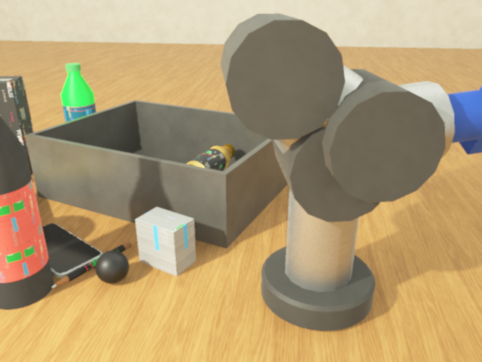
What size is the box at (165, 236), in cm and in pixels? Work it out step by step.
Actual size ≈ 8.6 cm
Edges: (164, 209), (167, 272)
Size in the image = √((167 - 164)² + (272 - 209)²) = 63 px
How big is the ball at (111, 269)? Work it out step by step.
Actual size ≈ 4.1 cm
Edges: (111, 250), (111, 283)
Size in the image = 283 - 250 = 33 px
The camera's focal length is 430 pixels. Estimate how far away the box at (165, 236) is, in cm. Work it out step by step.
Depth = focal length · actual size / size in the image = 430 · 8.6 / 63 = 58.7 cm
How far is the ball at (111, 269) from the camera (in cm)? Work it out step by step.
Depth = focal length · actual size / size in the image = 430 · 4.1 / 33 = 53.4 cm
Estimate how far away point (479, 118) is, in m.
0.422
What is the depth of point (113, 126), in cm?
93.6
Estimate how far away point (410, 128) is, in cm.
37.5
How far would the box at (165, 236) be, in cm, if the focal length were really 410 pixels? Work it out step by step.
Depth = focal length · actual size / size in the image = 410 · 8.6 / 63 = 56.0 cm
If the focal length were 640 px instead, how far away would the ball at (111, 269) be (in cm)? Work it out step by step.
Depth = focal length · actual size / size in the image = 640 · 4.1 / 33 = 79.5 cm
